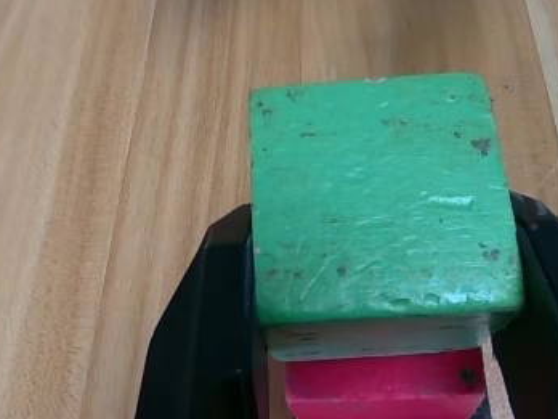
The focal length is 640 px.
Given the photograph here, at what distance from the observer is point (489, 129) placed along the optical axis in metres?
0.098

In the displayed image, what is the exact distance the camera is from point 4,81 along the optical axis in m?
0.235

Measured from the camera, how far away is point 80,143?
0.216 metres

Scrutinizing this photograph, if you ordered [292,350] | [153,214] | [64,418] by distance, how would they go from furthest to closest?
[153,214], [64,418], [292,350]

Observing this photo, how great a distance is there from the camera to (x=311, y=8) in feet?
0.767

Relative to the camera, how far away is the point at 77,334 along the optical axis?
0.597 ft

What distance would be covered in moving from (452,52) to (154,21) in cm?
11.2

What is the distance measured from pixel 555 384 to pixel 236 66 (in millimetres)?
169

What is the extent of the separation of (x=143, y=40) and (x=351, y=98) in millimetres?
156

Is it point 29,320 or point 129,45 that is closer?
point 29,320

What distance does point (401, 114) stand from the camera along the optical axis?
100 millimetres

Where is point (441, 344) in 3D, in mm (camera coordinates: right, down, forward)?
(28, 23, 108)

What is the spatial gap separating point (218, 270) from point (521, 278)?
44 millimetres

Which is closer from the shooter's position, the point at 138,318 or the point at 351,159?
the point at 351,159

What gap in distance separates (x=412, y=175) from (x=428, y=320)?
0.071 feet

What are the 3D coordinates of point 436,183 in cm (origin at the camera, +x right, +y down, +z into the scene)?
(2.4, -0.4, 9.5)

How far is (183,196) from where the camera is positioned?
0.658 ft

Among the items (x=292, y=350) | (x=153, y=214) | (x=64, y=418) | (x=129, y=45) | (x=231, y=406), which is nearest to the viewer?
(x=231, y=406)

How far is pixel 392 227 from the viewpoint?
0.093 m

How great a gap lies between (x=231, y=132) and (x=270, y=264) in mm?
123

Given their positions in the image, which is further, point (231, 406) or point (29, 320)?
point (29, 320)

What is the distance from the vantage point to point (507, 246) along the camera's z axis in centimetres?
9.1

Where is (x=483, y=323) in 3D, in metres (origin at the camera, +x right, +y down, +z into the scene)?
(0.031, 0.017, 0.095)
